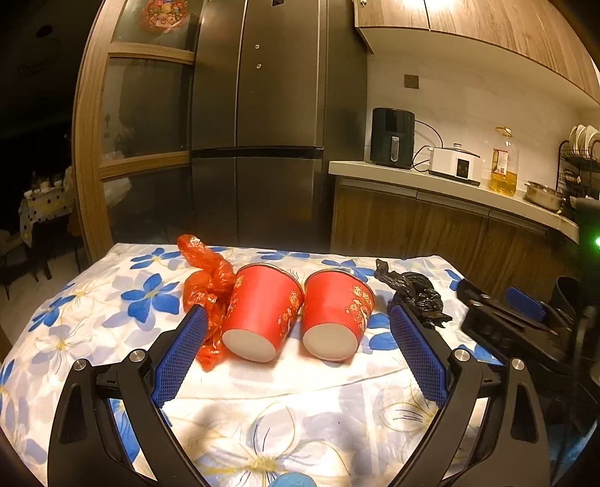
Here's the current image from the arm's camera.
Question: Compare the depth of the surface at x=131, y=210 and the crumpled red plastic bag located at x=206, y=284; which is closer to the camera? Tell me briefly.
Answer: The crumpled red plastic bag located at x=206, y=284.

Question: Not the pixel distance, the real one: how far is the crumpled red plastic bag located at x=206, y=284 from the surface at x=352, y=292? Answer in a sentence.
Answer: The distance is about 0.154m.

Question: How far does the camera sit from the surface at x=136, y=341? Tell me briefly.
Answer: Somewhere near 0.189m.

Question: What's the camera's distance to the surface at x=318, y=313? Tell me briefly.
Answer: Approximately 0.198m.

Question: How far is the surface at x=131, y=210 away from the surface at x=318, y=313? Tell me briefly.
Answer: Estimated: 1.120m.

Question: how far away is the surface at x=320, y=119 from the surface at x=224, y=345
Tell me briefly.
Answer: About 0.755m apart.

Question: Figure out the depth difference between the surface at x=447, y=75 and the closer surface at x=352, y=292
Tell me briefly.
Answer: About 0.619m further away.

